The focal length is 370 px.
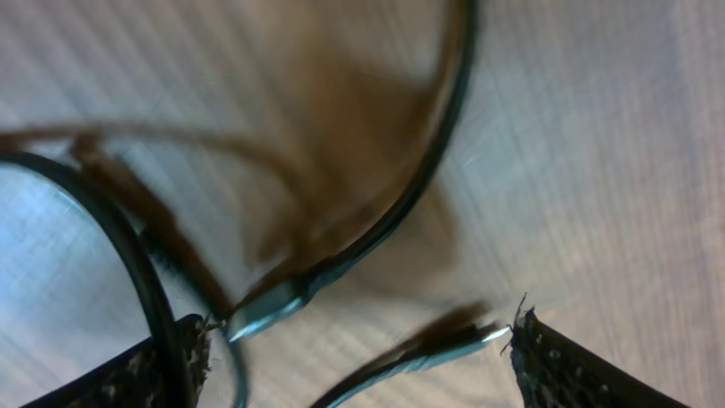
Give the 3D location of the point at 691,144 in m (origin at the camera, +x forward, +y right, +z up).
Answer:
(0.118, 0.106, 0.020)

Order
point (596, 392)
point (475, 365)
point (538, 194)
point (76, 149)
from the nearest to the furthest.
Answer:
point (596, 392) → point (76, 149) → point (538, 194) → point (475, 365)

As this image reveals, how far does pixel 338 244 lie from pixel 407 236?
22mm

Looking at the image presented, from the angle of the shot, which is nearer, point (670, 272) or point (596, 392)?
point (596, 392)

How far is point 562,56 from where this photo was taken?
0.10 meters

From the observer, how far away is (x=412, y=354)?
136mm

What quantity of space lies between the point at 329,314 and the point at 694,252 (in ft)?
0.45

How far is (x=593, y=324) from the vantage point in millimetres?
141

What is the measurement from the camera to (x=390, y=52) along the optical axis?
97 mm

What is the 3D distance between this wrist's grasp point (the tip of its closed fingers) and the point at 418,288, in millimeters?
36

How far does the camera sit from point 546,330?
3.25 inches

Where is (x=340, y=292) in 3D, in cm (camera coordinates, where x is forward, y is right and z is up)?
(12.2, -0.8, -2.9)

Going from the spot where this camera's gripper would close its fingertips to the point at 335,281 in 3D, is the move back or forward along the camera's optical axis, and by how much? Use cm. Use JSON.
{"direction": "forward", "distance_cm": 2.5}

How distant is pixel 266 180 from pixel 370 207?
0.104 ft

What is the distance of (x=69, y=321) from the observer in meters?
0.11

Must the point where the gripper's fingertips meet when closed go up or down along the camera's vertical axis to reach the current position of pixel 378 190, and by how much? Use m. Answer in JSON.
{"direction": "up", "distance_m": 0.038}

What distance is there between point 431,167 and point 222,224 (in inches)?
2.52

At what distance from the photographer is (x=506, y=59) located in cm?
10.1

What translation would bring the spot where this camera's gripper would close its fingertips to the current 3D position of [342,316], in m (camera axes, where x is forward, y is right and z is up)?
(0.030, -0.006, -0.004)

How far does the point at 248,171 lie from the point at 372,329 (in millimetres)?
69

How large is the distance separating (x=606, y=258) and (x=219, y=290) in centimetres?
13.4

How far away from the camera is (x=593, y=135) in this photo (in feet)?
0.37

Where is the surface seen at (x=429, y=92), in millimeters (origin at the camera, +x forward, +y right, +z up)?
(102, 18, 31)

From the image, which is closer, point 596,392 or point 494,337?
point 596,392

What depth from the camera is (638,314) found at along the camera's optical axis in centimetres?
14.3

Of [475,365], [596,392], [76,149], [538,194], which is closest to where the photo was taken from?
[596,392]

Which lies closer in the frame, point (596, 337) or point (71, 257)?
point (71, 257)
